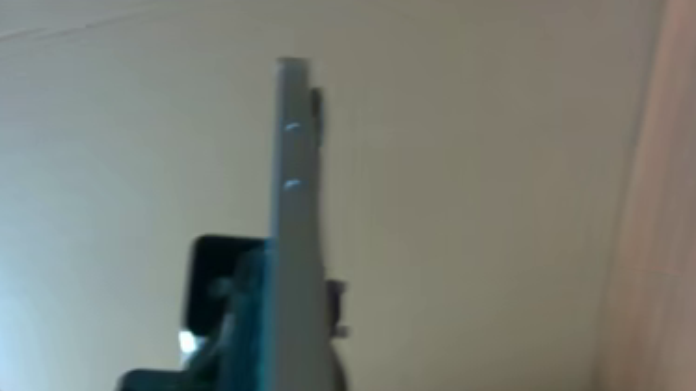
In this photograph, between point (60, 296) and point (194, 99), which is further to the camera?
point (60, 296)

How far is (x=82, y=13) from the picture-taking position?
416mm

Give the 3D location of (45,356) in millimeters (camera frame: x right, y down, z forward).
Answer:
(-360, 191, 685)

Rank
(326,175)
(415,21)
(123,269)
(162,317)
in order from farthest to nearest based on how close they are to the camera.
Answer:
(162,317), (123,269), (326,175), (415,21)

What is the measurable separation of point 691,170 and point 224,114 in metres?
0.370

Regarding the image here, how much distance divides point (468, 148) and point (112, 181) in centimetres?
30.8

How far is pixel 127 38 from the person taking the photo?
43.1 centimetres

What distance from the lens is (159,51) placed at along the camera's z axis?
17.34 inches

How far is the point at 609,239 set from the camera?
63.0 cm

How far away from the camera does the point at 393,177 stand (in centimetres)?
54.6

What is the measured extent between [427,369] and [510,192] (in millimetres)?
309

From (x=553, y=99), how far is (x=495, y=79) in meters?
0.056

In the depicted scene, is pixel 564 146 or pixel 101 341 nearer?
pixel 564 146

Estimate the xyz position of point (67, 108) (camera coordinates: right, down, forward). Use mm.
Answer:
(-218, -67, 464)

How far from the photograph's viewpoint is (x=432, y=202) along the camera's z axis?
57.1cm

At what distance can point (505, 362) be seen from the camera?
77.9 centimetres

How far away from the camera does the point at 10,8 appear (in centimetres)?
40.9

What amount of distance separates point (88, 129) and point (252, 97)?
13.5cm

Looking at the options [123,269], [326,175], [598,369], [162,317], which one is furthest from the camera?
[598,369]

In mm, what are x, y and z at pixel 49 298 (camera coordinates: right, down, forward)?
(-316, 109, 614)

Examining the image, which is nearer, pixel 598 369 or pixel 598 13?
pixel 598 13

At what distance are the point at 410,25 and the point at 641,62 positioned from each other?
0.188m

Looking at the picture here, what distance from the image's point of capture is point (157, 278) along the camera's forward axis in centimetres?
60.6
